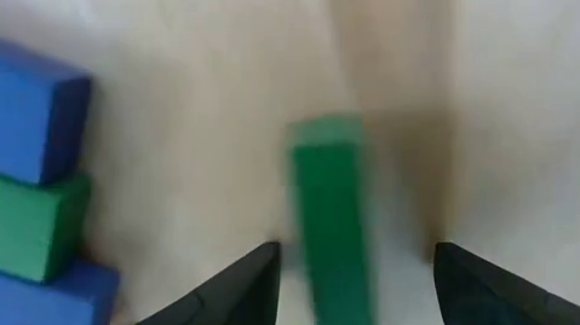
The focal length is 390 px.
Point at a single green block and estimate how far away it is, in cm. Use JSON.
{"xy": [329, 215], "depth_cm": 9.3}
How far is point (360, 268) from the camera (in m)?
0.097
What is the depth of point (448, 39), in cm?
9.6
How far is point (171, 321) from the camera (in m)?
0.063
